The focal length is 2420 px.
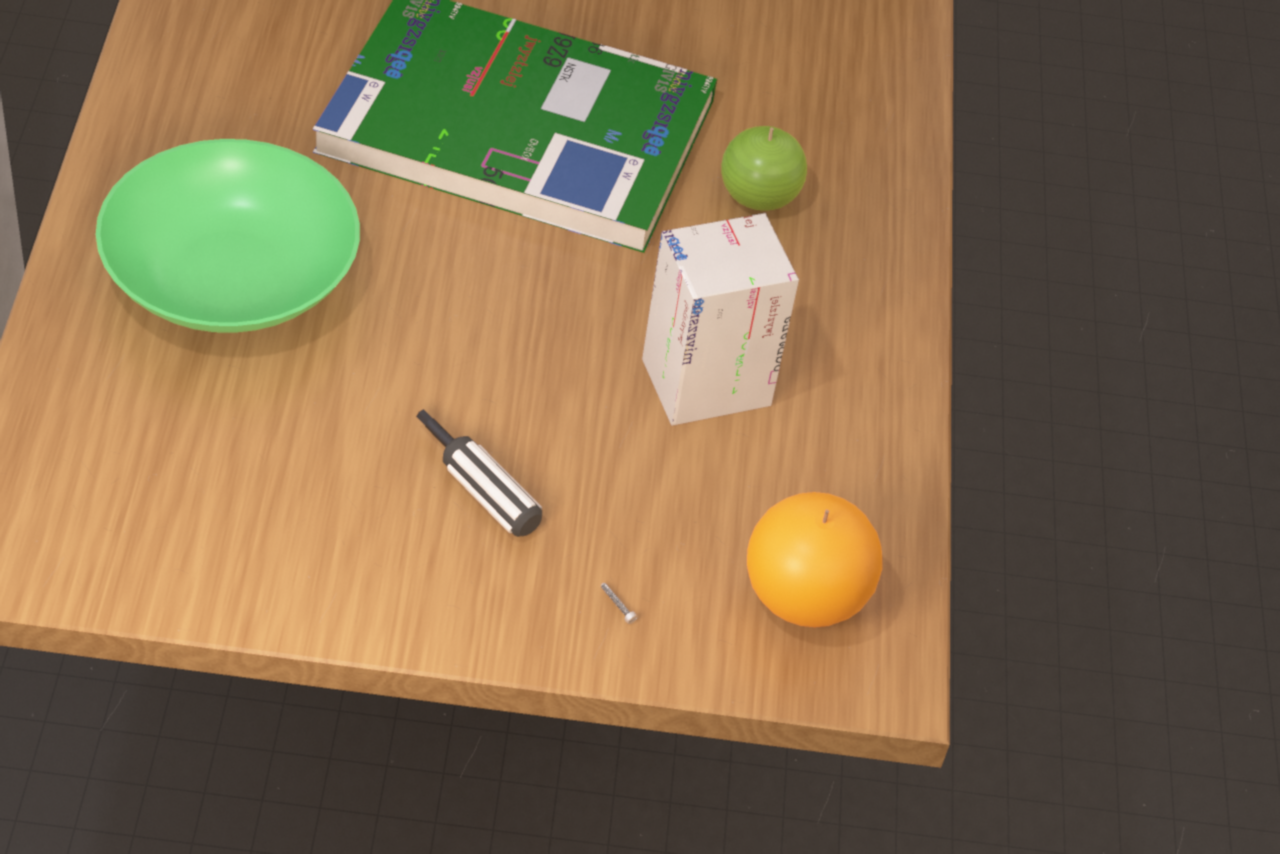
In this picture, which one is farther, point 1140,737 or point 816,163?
point 1140,737

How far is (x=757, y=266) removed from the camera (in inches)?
59.71

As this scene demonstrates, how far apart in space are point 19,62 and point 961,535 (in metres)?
1.192

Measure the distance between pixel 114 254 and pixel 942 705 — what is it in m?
0.615

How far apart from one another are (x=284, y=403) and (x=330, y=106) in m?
0.259

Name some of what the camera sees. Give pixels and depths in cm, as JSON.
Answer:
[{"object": "bowl", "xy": [228, 234], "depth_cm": 165.2}, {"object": "book", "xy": [518, 118], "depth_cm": 172.7}]

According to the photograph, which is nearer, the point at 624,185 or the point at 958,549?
the point at 624,185

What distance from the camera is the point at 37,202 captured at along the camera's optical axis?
2608 millimetres

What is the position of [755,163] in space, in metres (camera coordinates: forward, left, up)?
(1.684, -0.080, 0.183)

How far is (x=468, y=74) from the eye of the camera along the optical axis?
175.2 cm

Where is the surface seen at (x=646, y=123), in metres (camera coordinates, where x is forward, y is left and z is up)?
(1.737, -0.005, 0.218)

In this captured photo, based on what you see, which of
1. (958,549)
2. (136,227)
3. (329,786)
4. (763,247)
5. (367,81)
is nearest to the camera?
(763,247)

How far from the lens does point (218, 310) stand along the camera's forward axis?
1607 millimetres

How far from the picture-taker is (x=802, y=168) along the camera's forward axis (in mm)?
1698

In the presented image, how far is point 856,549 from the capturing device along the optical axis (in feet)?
4.754

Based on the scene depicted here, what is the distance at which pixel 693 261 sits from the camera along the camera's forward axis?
1.514 meters

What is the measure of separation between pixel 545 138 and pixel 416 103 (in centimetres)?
9.7

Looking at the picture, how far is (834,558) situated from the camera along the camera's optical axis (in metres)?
1.442
